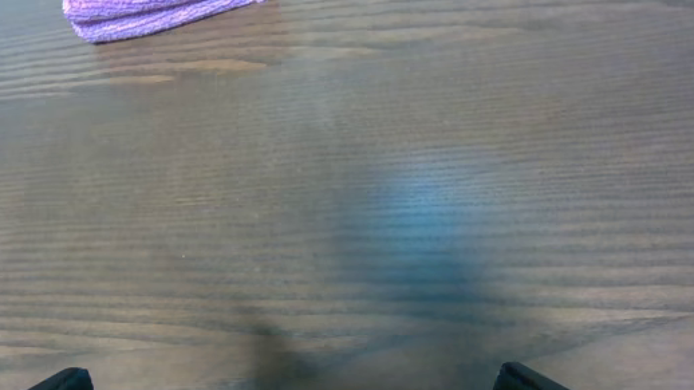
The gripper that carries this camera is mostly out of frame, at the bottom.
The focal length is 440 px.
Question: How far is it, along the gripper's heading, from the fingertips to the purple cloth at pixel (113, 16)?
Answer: Estimated 10.5 in.

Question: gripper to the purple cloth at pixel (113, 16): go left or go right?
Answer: I'd say left.

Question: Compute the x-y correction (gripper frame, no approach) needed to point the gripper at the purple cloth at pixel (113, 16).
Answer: Shift 4.7 in left and 3.0 in up.

